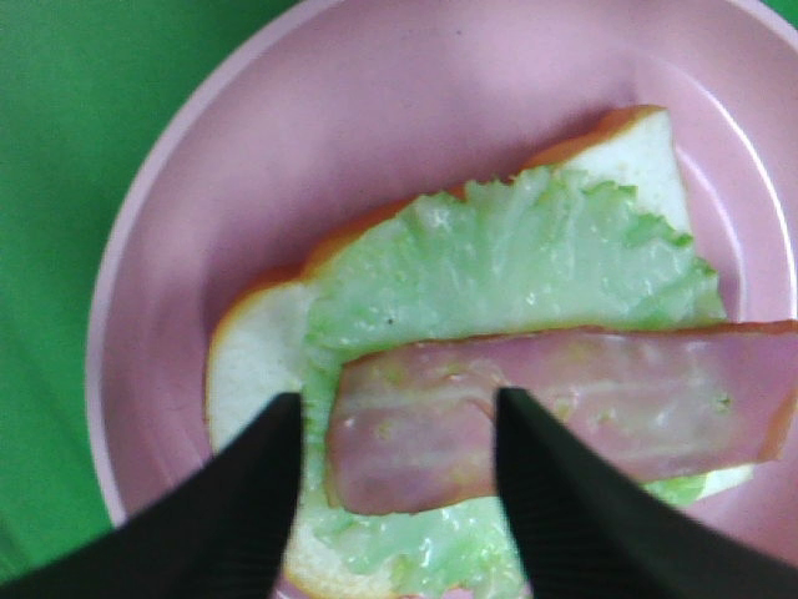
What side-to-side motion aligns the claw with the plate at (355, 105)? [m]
Roughly 0.009 m to the left.

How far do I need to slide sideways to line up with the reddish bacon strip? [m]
0.077 m to the right, more or less.

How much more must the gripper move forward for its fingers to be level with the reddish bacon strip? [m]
About 0.033 m, forward only.

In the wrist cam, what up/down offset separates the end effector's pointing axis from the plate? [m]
Should be 0.057 m up.

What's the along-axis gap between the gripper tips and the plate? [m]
Approx. 0.053 m.

